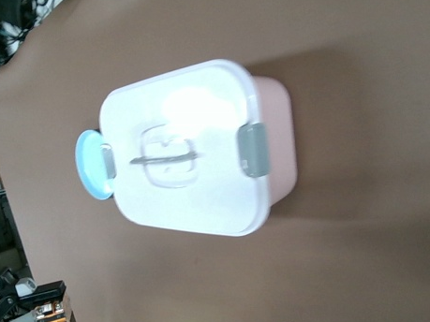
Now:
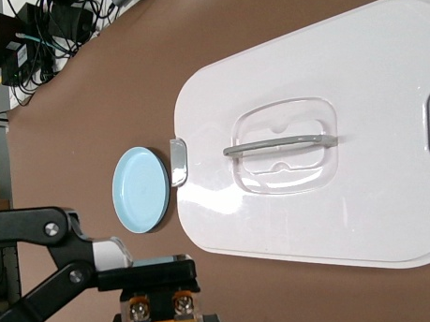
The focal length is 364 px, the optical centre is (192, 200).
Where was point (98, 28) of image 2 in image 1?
[40, 14]
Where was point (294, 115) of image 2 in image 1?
[172, 135]
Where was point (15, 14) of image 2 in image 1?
out of view
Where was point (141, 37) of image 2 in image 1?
[77, 31]
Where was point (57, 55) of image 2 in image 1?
[8, 39]
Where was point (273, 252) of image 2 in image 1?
[172, 225]
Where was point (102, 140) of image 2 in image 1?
[62, 121]
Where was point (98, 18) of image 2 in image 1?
[38, 5]
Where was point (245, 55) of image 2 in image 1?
[138, 88]
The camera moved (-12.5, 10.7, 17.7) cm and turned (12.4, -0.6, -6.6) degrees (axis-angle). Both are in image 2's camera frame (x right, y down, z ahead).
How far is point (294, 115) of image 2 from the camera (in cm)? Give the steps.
Same point in image 1: (172, 135)
Lens distortion: small
Corrected for the turn = (172, 135) rotated by (-12.4, 0.6, 6.6) degrees = (179, 213)
Shift in x = 179 − 294 = -115 px
Pixels from centre = 179 − 192 = -13 px
Depth = (focal length × move right − pixels from centre × move ahead) / shift = (364 × (-12.5) − (-13) × 17.7) / (-115) = (-4550 − (-230.1)) / (-115) = -4319.9 / (-115) = 37.6 cm
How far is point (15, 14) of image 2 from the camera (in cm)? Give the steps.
Same point in image 1: out of view, so can't triangulate
Depth ≈ 112.1 cm
